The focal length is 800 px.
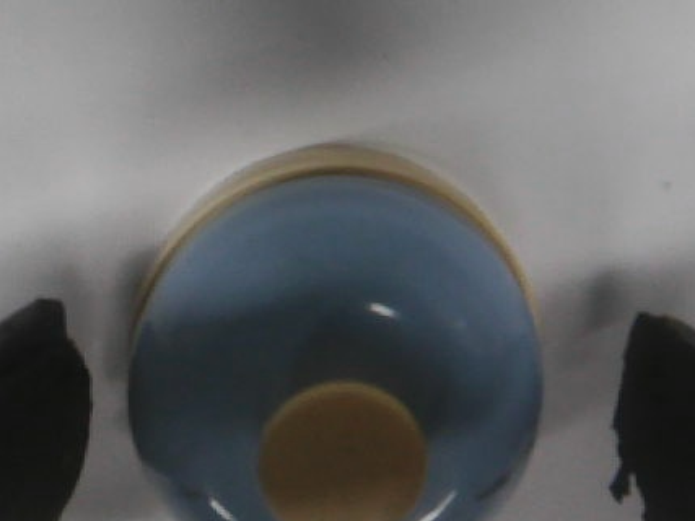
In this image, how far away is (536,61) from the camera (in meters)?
0.128

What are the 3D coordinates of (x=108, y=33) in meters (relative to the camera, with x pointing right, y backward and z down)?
(-0.038, -0.124, -0.036)

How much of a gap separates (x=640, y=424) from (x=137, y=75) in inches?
3.53

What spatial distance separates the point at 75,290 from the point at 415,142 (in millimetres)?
61

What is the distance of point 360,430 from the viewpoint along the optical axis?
95 mm

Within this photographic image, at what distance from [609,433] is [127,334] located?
0.085m

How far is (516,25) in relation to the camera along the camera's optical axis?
4.98 inches

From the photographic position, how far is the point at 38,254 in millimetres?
131

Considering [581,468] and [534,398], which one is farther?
[581,468]

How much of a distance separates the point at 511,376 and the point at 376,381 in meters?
0.020

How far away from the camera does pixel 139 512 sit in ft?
0.465

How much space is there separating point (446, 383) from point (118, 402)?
62 millimetres

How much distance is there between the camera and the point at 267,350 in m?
0.100

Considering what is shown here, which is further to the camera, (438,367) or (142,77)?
(142,77)

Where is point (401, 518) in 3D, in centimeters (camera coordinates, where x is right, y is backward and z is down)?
(0.6, -9.8, 3.0)

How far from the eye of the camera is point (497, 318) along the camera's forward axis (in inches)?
4.17

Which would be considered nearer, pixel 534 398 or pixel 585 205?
pixel 534 398

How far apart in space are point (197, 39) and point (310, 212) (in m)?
0.040

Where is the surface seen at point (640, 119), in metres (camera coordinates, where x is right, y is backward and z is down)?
(0.049, -0.131, -0.023)

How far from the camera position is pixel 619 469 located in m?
0.145

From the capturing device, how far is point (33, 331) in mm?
96
